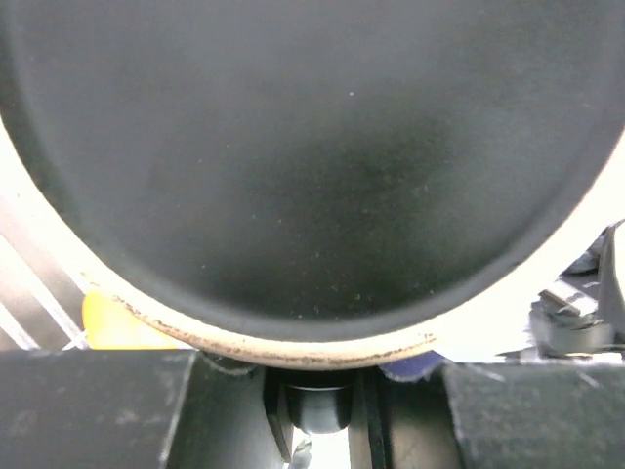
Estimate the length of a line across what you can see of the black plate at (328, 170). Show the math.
Actual span ≈ 9.2 cm
Edge pixels: (29, 170), (600, 170)
Span in the image = 600 - 29 = 571 px
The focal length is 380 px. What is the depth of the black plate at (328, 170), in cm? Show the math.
Depth = focal length * actual span / span in the image = 380 * 9.2 / 571 = 6.1 cm
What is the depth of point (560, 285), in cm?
27.1
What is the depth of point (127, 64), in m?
0.066
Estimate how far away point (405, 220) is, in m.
0.061
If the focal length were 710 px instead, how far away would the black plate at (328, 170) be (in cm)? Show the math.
Depth = focal length * actual span / span in the image = 710 * 9.2 / 571 = 11.4 cm
